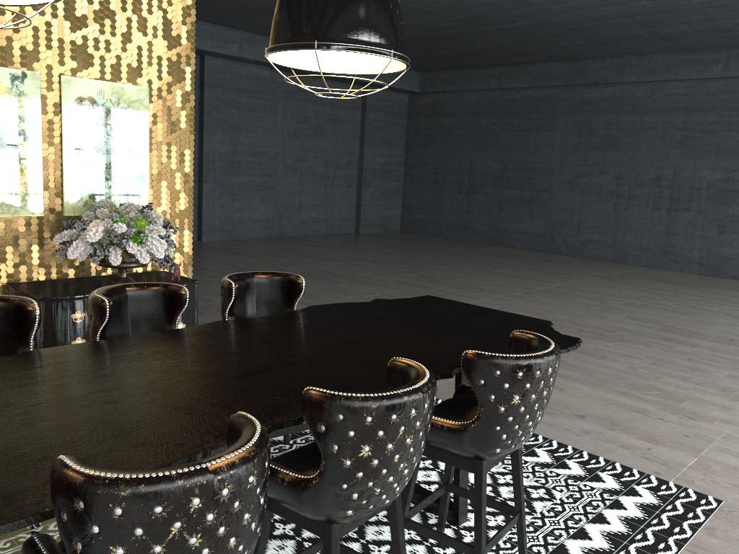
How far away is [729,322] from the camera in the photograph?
27.6 ft

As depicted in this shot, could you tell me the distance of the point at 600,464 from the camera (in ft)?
13.0

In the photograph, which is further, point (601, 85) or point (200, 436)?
point (601, 85)

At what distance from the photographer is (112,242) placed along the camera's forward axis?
4846 millimetres

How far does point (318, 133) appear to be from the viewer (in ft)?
51.5

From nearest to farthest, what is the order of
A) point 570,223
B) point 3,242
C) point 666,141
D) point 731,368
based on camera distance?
point 3,242, point 731,368, point 666,141, point 570,223

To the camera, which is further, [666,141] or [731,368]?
[666,141]

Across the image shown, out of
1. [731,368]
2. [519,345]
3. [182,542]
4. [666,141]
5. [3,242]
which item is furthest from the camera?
[666,141]

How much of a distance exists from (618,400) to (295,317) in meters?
3.06

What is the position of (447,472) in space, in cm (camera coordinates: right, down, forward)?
(36, 94, 296)

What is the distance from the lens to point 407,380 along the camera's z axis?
2125mm

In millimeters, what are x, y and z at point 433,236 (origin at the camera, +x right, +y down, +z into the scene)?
(1728, -908, 17312)

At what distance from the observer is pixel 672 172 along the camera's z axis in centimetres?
1304

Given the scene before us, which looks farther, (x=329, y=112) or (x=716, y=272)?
(x=329, y=112)

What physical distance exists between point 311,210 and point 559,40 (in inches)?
273

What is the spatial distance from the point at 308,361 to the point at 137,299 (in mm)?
1070

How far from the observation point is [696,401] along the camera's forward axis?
17.2 ft

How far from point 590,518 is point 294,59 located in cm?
273

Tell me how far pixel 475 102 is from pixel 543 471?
13.6 meters

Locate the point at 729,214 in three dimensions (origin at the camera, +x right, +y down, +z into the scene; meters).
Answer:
(6.97, -1.08, 12.37)

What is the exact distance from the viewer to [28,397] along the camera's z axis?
213 cm

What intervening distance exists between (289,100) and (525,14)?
20.7 feet

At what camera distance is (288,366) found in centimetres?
261
